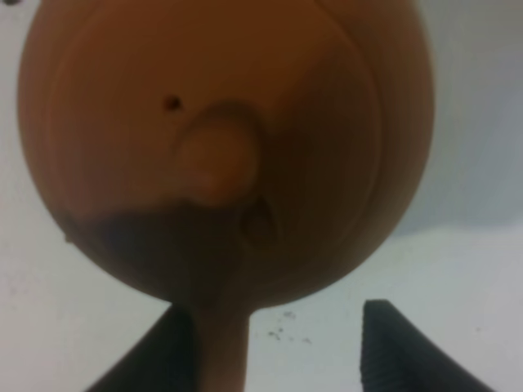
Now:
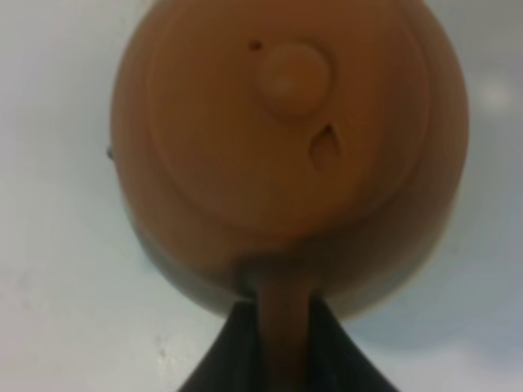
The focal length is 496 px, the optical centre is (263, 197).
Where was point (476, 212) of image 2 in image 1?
[443, 40]
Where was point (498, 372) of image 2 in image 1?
[463, 213]
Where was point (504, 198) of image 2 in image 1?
[476, 18]
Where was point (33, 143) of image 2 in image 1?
out of view
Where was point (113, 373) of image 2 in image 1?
[61, 254]
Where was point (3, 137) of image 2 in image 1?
out of view
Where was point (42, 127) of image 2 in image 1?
out of view
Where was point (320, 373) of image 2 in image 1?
on the gripper
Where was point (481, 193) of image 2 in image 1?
[449, 15]
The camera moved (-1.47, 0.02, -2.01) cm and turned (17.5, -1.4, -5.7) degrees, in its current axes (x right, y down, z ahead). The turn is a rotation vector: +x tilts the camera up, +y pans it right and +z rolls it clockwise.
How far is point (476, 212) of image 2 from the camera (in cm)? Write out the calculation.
Same point in image 1: (443, 40)
Lens distortion: small
Corrected for the turn = (443, 40) rotated by (-17.5, 1.4, 5.7) degrees = (456, 214)
Shift in x = 456 - 476 = -20 px
Pixels from centre = 456 - 263 = 193 px
Depth = (focal length * move right - pixels from centre * move ahead) / shift = (496 * (-1.47) - 193 * (-2.01)) / (-20) = (-729.12 - (-387.93)) / (-20) = -341.19 / (-20) = 17.1 cm
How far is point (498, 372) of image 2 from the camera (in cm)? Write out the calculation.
Same point in image 1: (463, 213)
Lens distortion: small
Corrected for the turn = (463, 213) rotated by (-17.5, 1.4, 5.7) degrees = (480, 395)
Shift in y = 395 - 372 = 23 px
Pixels from centre = 395 - 197 = 198 px
Depth = (focal length * move down - pixels from centre * move ahead) / shift = (496 * 0.02 - 198 * (-2.01)) / 23 = (9.92 - (-397.98)) / 23 = 407.9 / 23 = 17.7 cm
